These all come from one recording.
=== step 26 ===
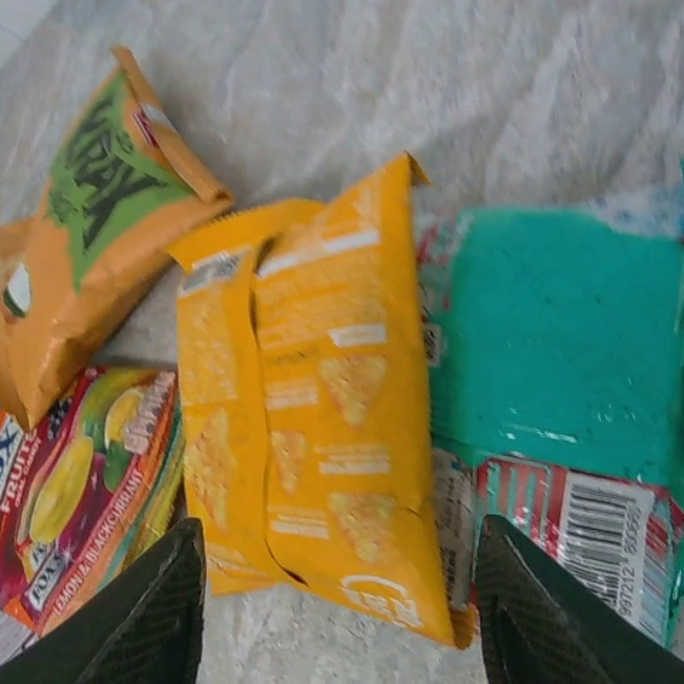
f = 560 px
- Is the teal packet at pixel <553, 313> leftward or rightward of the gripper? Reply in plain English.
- Relative to the end effector, the teal packet at pixel <553, 313> falls on the right.
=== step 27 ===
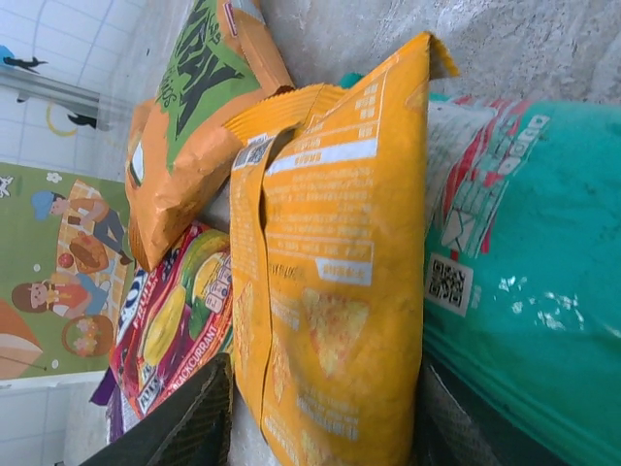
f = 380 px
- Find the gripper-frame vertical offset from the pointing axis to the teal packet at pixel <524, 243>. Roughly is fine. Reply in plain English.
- To bring the jaws onto the teal packet at pixel <524, 243> vertically in the wrist view, the gripper should travel 36 millimeters up.
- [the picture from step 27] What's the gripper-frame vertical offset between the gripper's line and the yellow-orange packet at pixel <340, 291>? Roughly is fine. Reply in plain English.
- Seen from the wrist camera, the yellow-orange packet at pixel <340, 291> sits off the gripper axis vertically, at 23 millimeters up.
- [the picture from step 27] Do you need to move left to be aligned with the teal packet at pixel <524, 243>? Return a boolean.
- false
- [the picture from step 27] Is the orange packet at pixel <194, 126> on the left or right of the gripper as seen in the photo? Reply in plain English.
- To grasp the orange packet at pixel <194, 126>, the jaws have to slide left.
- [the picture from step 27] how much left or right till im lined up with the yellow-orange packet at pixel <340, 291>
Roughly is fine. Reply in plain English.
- Laterally, the yellow-orange packet at pixel <340, 291> lies away from the gripper tips by 4 millimeters right.
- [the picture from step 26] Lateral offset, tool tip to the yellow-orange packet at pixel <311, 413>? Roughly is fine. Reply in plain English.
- The off-center distance of the yellow-orange packet at pixel <311, 413> from the gripper centerline is 8 millimeters left.
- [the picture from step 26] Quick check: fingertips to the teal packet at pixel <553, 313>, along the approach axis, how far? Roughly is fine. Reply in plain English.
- Only counting the approach direction, the teal packet at pixel <553, 313> is forward of the fingertip plane by 60 millimeters.
